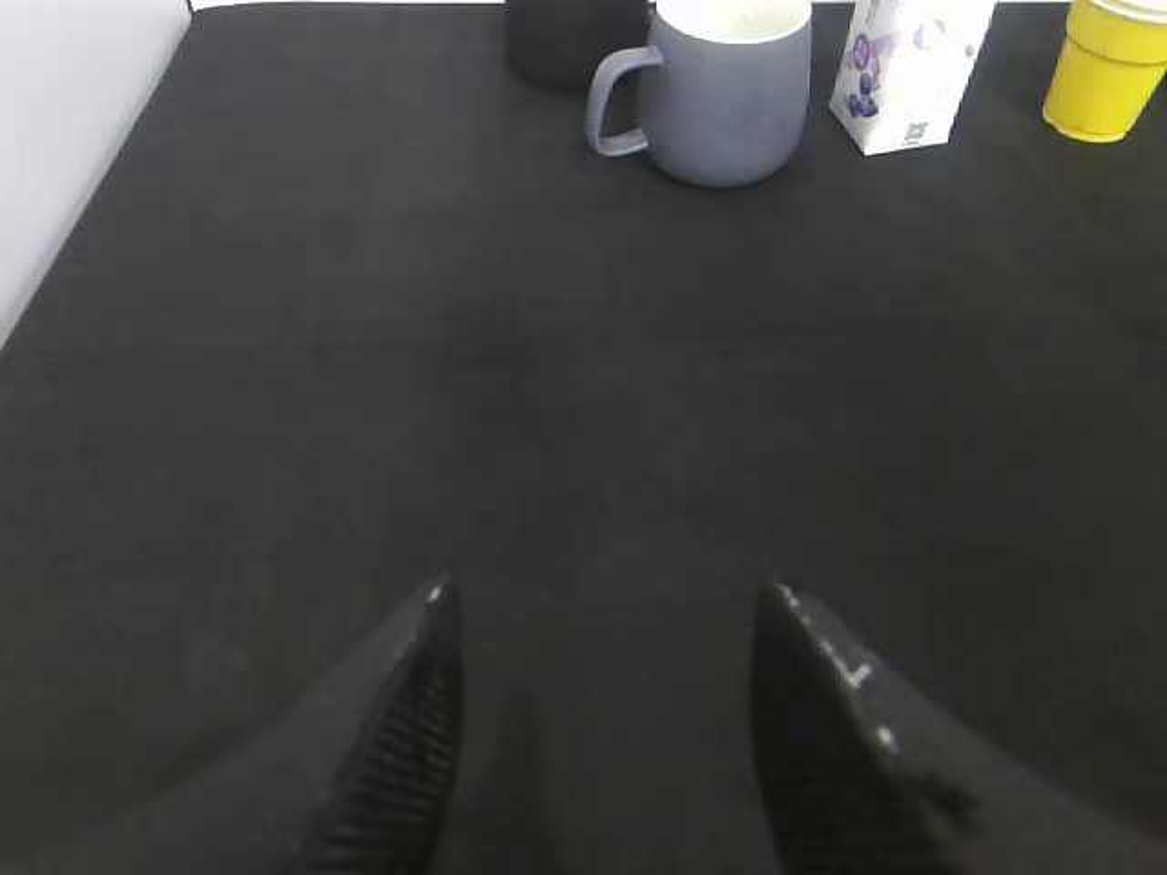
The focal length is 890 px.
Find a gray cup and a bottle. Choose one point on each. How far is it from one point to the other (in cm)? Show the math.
Gray cup: pixel (722, 62), depth ≈ 41.9 cm
Bottle: pixel (557, 37), depth ≈ 52.2 cm
Difference in the image plane ≈ 9.7 cm
Depth difference = 52.2 - 41.9 = 10.3 cm
Total distance = √(difference in the image plane² + depth difference²) = √(9.7² + 10.3²) = 14.1 cm
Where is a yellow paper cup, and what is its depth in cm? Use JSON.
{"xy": [1113, 64], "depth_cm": 47.7}
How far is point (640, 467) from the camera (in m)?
0.35
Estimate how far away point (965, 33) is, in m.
0.46
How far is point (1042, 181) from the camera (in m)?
0.48
